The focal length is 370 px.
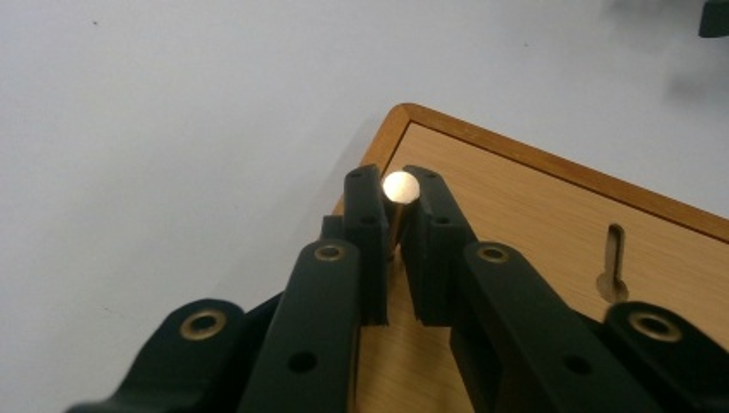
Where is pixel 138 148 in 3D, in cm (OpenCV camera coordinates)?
(-9.1, -2.3, 14.8)

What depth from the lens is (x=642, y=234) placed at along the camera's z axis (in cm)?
11.9

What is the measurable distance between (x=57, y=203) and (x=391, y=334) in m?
0.13

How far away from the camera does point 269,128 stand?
0.16m

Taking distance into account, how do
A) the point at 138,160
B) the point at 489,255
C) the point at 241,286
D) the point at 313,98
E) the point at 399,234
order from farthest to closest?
the point at 313,98
the point at 138,160
the point at 241,286
the point at 399,234
the point at 489,255

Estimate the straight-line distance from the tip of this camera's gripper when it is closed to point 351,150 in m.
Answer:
0.05

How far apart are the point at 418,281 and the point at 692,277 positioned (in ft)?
0.30

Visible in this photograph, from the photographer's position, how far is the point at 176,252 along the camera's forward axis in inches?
5.07

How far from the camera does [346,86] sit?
0.17 m

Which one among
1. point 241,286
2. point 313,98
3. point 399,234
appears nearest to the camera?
point 399,234

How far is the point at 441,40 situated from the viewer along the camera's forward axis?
194 mm

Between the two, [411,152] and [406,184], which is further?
[411,152]

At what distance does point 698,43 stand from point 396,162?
0.705ft

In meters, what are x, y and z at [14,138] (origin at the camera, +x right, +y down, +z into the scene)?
(-0.138, -0.027, 0.146)

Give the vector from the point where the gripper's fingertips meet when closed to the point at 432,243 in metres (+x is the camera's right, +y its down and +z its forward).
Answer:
(0.010, 0.012, -0.029)

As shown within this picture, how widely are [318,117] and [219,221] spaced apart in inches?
2.42

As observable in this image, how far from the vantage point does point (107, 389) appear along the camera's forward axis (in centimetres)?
10.6

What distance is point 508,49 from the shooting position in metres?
0.20

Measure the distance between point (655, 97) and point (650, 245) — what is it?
111 millimetres

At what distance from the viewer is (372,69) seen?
180 mm

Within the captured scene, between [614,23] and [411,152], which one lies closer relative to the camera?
[411,152]

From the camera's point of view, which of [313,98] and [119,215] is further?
[313,98]

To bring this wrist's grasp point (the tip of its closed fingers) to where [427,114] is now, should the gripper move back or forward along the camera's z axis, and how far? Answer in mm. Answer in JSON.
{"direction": "forward", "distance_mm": 30}

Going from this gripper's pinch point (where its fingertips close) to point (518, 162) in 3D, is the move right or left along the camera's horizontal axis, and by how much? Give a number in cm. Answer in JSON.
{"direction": "right", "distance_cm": 4.9}

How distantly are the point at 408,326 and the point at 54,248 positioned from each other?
0.12 metres

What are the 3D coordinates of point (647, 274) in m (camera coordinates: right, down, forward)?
(0.086, 0.020, 0.112)

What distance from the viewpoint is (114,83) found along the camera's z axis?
165mm
